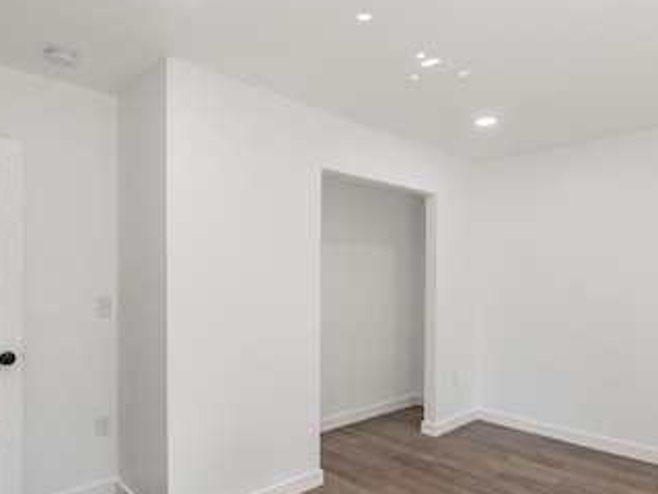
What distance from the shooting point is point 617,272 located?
11.5 ft

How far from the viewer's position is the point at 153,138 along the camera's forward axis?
271 cm

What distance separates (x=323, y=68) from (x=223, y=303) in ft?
4.53

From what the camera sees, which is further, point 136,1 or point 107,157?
point 107,157

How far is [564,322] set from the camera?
149 inches

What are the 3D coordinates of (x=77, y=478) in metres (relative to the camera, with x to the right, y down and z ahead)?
(-1.46, 1.38, 2.86)

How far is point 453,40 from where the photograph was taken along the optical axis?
89.0 inches

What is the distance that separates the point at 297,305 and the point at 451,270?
1.78m

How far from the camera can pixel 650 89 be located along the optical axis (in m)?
2.69

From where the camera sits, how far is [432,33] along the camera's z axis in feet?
7.27

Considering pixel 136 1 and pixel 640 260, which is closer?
pixel 136 1

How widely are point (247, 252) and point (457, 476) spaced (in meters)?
2.08

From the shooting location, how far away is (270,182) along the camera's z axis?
2939mm

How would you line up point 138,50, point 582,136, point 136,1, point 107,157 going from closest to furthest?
point 136,1 → point 138,50 → point 107,157 → point 582,136

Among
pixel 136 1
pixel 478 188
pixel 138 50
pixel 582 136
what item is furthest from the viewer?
pixel 478 188

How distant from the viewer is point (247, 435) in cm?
275

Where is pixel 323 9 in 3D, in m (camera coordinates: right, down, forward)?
(0.00, -0.97, 2.08)

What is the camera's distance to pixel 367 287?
15.3 feet

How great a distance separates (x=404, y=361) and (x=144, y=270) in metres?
3.03

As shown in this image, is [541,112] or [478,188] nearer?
[541,112]

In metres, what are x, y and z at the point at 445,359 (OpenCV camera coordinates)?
(1.06, 1.02, 4.08)

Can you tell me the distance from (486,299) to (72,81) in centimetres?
359

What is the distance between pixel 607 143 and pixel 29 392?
427cm
